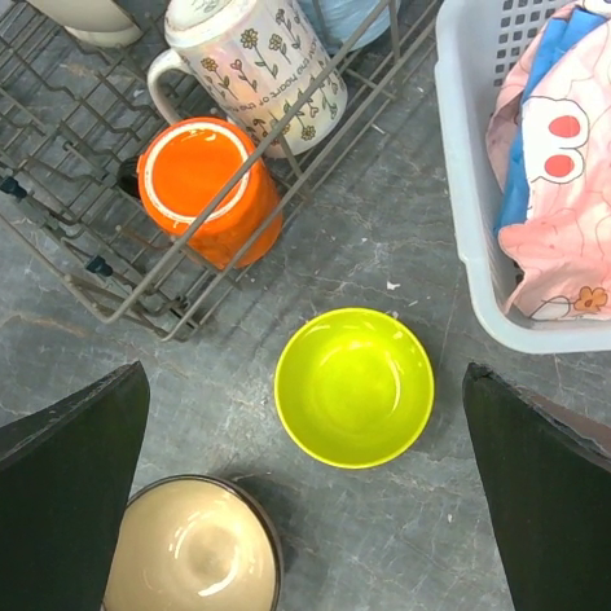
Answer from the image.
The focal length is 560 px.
Prompt: Would shifting the gripper to the right, as the camera sees it, shrink its sideways misalignment with the orange mug seen at column 197, row 154?
Response: No.

Prompt: If you scatter-plot the objects' pixel coordinates on matplotlib's default y-up axes without inverting them, which of the flowered white mug seen at column 246, row 45 or the orange mug seen at column 197, row 154 is plotted higher?
Response: The orange mug.

